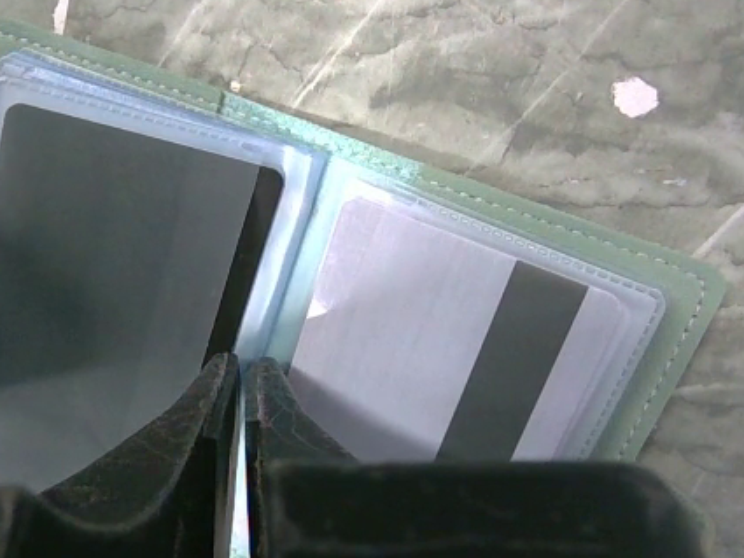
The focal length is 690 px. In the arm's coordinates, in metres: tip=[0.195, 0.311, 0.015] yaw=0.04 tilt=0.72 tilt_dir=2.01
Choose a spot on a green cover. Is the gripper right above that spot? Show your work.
Green cover: pixel (690, 284)
Going straight down, the gripper lands at: (265, 356)
Error right in the image ≈ 0.083 m
Error up in the image ≈ 0.023 m
Image right, in the arm's axes = (cos(yaw), sin(yaw)) = (cos(0.04), sin(0.04)) = (0.999, 0.040)
Image up, in the arm's axes = (-sin(yaw), cos(yaw)) = (-0.040, 0.999)
Move = error right × image right + error up × image up = 0.083 × (0.999, 0.040) + 0.023 × (-0.040, 0.999) = (0.082, 0.026) m
Goal = tip + move = (0.195, 0.311) + (0.082, 0.026) = (0.277, 0.337) m
Length of the move = √(0.082² + 0.026²) = 0.086 m
Lined up (within 0.02 m)? 0.086 ≥ 0.02, so no
